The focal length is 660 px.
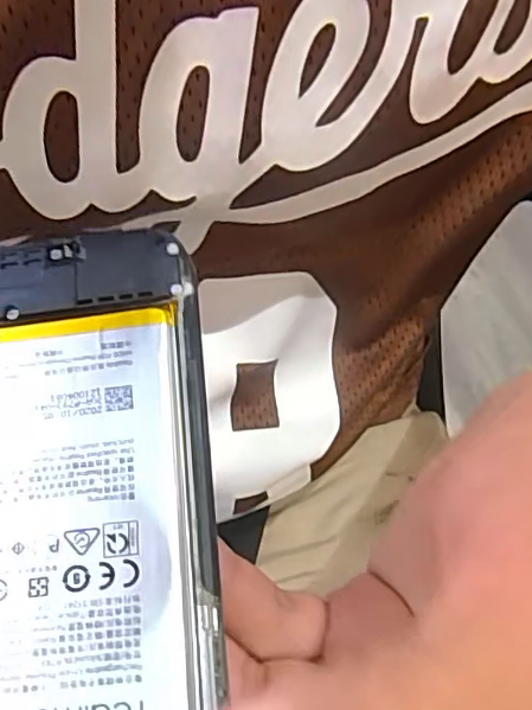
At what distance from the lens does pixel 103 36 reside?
0.168 metres

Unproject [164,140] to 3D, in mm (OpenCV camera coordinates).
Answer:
(-28, -53, 188)

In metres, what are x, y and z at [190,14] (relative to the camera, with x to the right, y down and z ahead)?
(-0.018, -0.074, 0.170)

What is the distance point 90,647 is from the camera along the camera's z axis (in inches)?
4.16

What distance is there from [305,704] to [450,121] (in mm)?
182

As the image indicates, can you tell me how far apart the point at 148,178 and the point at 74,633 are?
0.424 ft

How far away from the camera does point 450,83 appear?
200 mm

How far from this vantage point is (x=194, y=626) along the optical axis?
0.354 feet

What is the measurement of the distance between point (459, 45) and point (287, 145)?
0.048 meters

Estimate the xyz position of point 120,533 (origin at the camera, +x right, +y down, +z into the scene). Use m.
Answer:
(-0.027, 0.034, 0.116)

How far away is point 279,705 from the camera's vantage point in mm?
81

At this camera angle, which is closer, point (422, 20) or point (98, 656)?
point (98, 656)

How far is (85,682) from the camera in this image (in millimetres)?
103

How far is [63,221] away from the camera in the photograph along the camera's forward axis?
20.2 centimetres

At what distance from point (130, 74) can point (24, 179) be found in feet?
0.135

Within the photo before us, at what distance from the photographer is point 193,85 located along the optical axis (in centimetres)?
18.1

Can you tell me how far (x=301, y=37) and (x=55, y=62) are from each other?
0.195 feet

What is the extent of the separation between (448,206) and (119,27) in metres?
0.129

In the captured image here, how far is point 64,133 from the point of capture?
18.3cm
